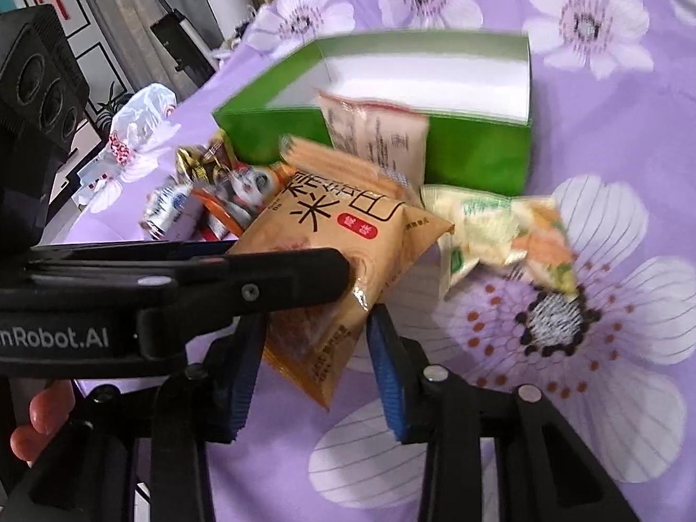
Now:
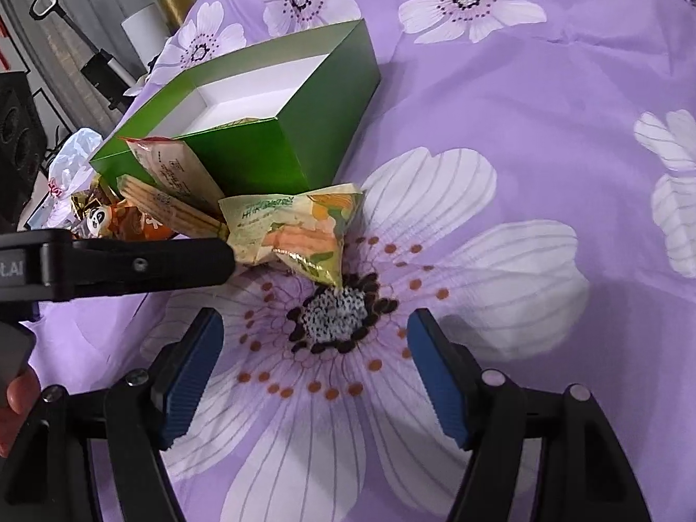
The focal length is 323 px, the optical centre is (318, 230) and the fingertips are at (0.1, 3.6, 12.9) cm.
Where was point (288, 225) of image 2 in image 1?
[531, 232]
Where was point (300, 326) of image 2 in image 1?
[528, 330]
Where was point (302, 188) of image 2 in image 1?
[513, 194]
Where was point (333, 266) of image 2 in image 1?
[572, 277]
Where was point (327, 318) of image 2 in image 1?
[551, 322]
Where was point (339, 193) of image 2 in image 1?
[547, 206]
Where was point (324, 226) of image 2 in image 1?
[556, 238]
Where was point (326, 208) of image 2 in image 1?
[547, 220]
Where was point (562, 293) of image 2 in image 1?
[692, 318]
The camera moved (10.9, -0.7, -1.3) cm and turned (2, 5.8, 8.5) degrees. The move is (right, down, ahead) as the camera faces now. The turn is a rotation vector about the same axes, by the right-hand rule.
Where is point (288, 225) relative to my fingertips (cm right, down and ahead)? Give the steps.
Match in image 1: (531, 232)
Lens distortion: too large to triangulate
Depth by eye ≈ 16.4 cm
Right of the camera = (x - centre x) * depth / focal length = (288 - 318) * 16.4 / 323 = -1.5 cm
Down from the camera = (y - centre y) * depth / focal length = (225 - 230) * 16.4 / 323 = -0.3 cm
Offset = (right, down, depth) - fingertips = (-1.5, -0.3, 16.4) - (0.1, 3.6, 12.9) = (-1.6, -3.9, 3.5) cm
Would the fingertips close on that exact spot? no
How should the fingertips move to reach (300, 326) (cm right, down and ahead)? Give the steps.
Match in image 1: (528, 330)
Lens distortion: too large to triangulate
Depth by eye ≈ 15.5 cm
Right of the camera ≈ -0.9 cm
Down from the camera ≈ 4.8 cm
Offset = (right, down, depth) - fingertips = (-0.9, 4.8, 15.5) - (0.1, 3.6, 12.9) = (-1.0, 1.2, 2.6) cm
Would the fingertips close on that exact spot? no
